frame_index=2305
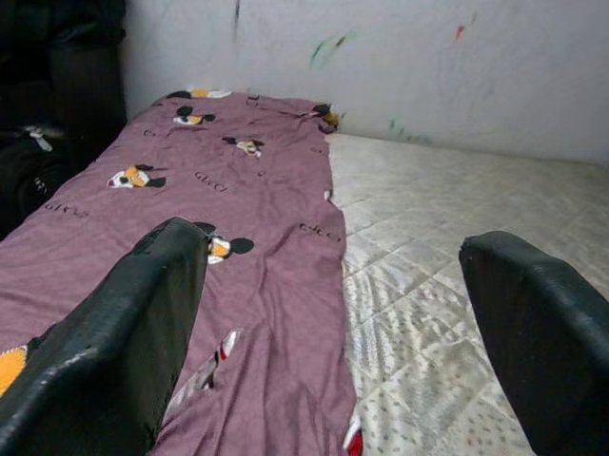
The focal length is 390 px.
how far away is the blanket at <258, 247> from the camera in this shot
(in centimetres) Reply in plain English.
Looking through the camera, the blanket at <258, 247> is about 75.8 cm away.
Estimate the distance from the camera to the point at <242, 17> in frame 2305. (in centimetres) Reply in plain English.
Judging by eye, the point at <242, 17> in frame 2305 is 127.3 cm from the camera.
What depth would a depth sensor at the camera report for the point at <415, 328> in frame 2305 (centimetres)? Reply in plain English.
The point at <415, 328> in frame 2305 sits 64.7 cm from the camera.
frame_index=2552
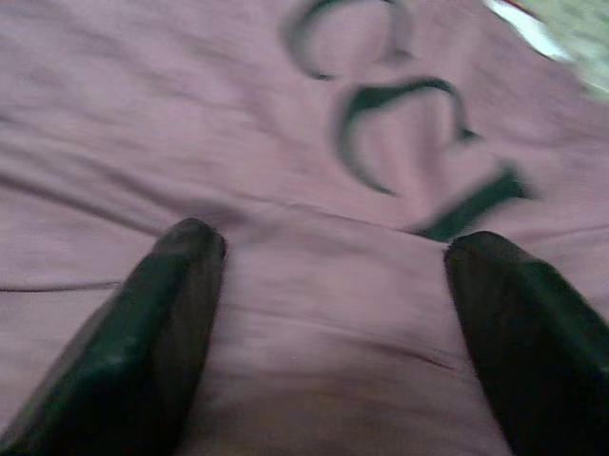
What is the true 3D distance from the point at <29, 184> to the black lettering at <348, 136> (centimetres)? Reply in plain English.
Measured in 3D, the distance from the point at <29, 184> to the black lettering at <348, 136> is 8.2 cm.
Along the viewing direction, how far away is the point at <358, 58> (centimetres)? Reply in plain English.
In this image, the depth of the point at <358, 58> is roughly 12.7 cm.
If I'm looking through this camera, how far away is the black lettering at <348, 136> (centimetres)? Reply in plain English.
The black lettering at <348, 136> appears at a camera distance of 11.5 cm.
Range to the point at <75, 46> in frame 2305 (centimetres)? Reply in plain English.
The scene depth at the point at <75, 46> in frame 2305 is 100.6 cm.
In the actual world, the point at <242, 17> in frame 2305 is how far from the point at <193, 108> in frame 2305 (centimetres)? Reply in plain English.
The point at <242, 17> in frame 2305 and the point at <193, 108> in frame 2305 are 34.0 cm apart.
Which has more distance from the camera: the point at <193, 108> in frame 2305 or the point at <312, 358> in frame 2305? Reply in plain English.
Of the point at <312, 358> in frame 2305 and the point at <193, 108> in frame 2305, the one sitting further away is the point at <193, 108> in frame 2305.
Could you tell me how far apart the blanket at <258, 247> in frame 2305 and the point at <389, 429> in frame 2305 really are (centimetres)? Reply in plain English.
Straight-line distance, the blanket at <258, 247> in frame 2305 to the point at <389, 429> in frame 2305: 39.5 cm.
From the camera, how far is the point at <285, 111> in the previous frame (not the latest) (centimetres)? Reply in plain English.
The scene depth at the point at <285, 111> in the previous frame (not the latest) is 134.9 cm.
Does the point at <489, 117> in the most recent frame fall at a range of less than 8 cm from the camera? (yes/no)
no
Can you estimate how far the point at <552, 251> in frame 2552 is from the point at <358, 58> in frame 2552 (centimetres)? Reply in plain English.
The estimated distance from the point at <552, 251> in frame 2552 to the point at <358, 58> in frame 2552 is 8.4 cm.
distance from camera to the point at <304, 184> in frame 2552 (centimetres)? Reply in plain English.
From where the picture was taken, the point at <304, 184> in frame 2552 is about 10.5 cm away.
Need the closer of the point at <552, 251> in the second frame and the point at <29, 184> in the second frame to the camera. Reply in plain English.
Between the point at <29, 184> in the second frame and the point at <552, 251> in the second frame, the nearer to the camera turns out to be the point at <29, 184> in the second frame.
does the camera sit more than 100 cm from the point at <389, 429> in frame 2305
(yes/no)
no
